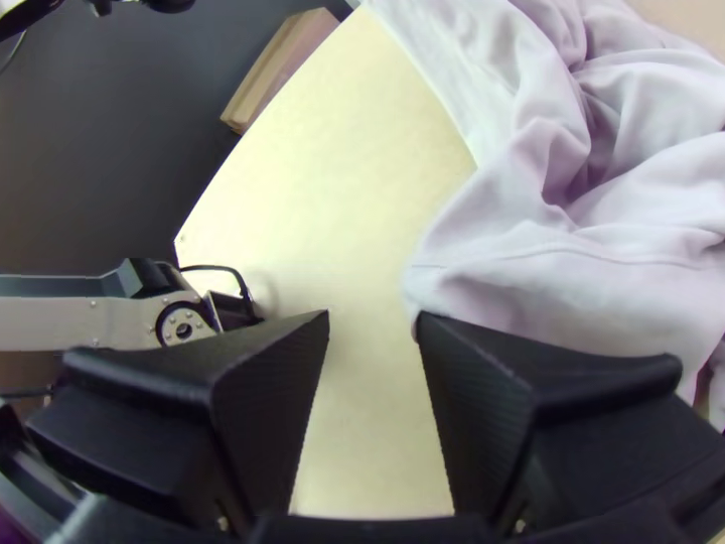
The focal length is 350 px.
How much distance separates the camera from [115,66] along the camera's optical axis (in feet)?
2.735

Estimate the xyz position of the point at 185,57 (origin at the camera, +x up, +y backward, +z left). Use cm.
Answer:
(75.9, -96.7, 66.4)

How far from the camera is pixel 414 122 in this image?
27.7 centimetres

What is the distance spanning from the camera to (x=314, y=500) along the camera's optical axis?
0.823 ft

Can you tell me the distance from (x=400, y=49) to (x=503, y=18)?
20.9 cm

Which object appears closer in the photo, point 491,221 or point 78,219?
point 491,221

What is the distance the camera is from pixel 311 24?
916mm

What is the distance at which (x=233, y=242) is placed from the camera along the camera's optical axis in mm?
391

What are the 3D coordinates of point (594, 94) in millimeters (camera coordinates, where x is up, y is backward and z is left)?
(94, -140, -129)

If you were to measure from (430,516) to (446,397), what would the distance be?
0.593 feet

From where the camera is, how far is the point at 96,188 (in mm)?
1033

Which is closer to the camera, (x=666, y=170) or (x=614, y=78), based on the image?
(x=666, y=170)

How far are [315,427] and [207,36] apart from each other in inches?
51.70

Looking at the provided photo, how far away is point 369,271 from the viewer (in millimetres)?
271

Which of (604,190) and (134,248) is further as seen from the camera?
(134,248)

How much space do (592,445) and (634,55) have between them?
22.0 centimetres

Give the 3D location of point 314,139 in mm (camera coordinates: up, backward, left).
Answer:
(140, -348, 52)

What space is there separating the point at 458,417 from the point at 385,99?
0.303 metres

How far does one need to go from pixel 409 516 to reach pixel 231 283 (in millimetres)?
293

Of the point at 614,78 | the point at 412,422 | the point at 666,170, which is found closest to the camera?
the point at 666,170

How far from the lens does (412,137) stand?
27.5 centimetres

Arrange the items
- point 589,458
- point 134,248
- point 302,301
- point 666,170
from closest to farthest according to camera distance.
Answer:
1. point 589,458
2. point 666,170
3. point 302,301
4. point 134,248

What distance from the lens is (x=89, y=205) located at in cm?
104.4
